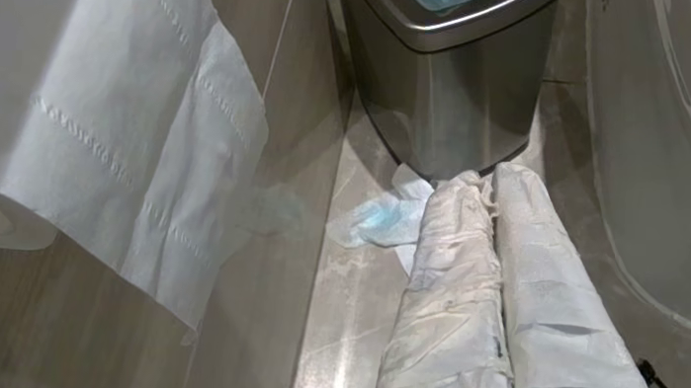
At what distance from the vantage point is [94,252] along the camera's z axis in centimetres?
19.6

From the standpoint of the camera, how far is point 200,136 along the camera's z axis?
24.8 centimetres

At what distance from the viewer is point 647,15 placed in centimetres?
48.5

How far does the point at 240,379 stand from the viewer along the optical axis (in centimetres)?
57.6

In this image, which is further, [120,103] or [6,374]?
[6,374]

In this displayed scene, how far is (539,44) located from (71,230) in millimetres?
544

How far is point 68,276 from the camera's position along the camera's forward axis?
13.54 inches

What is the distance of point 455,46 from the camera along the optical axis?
581mm

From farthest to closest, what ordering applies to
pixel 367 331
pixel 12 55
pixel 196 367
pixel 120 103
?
pixel 367 331, pixel 196 367, pixel 120 103, pixel 12 55

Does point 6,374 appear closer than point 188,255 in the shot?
No

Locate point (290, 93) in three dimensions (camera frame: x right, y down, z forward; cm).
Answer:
(-5.3, -10.0, 65.4)

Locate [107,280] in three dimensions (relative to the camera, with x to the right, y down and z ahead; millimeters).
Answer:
(-132, 49, 376)

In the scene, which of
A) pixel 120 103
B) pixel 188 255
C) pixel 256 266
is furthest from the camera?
pixel 256 266

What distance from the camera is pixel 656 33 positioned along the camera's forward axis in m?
0.469

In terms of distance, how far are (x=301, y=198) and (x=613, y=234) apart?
386 mm

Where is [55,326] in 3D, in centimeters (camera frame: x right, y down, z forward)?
(-14.4, 6.7, 33.7)

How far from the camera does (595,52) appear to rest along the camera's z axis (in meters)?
0.869

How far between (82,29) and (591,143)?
0.775 meters

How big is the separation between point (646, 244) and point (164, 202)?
0.615 m

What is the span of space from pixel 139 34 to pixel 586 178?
722 millimetres

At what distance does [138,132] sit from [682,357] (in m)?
0.692

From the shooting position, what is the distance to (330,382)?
727 mm
